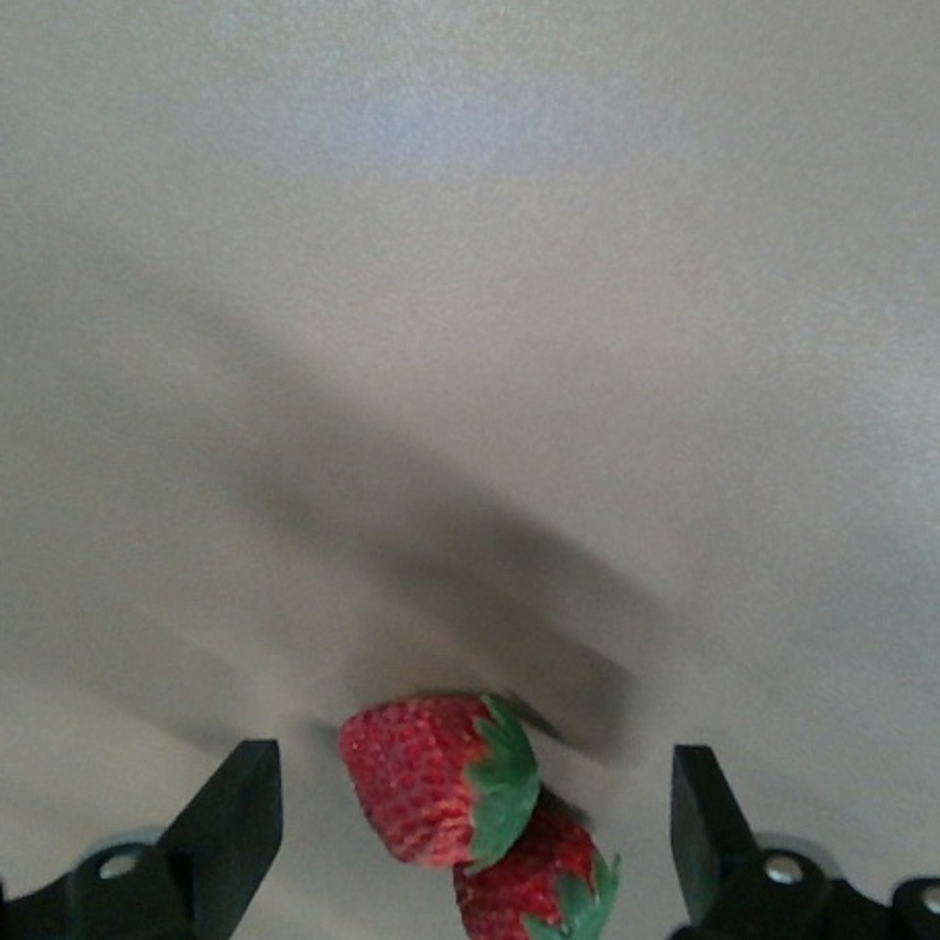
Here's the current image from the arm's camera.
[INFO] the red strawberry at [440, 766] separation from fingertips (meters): 0.027
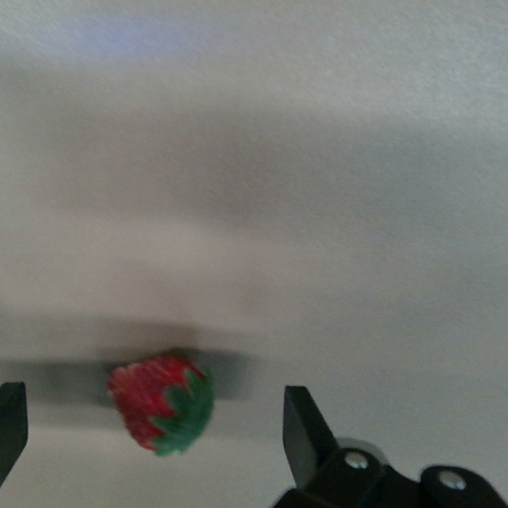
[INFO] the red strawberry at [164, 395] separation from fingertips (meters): 0.026
